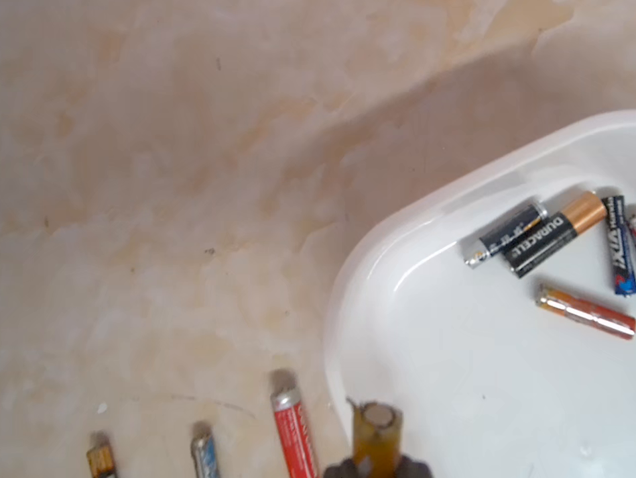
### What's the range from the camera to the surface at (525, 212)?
20.2 cm.

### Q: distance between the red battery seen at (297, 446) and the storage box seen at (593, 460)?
13.8 cm.

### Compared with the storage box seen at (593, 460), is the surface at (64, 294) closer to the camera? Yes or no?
No.

